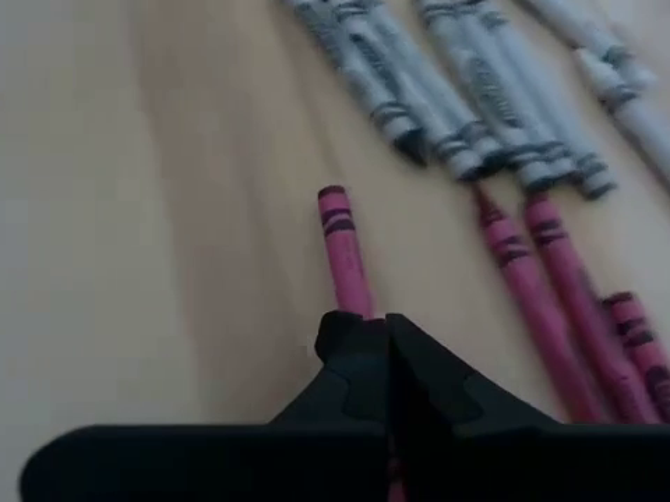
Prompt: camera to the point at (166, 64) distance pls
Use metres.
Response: 0.148

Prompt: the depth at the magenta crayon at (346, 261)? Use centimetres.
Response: 11.5

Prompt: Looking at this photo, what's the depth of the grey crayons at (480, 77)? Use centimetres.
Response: 14.1

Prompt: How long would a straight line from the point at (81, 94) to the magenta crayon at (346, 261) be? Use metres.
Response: 0.100

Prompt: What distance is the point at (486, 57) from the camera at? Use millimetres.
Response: 143

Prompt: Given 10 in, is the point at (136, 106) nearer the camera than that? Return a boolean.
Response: true

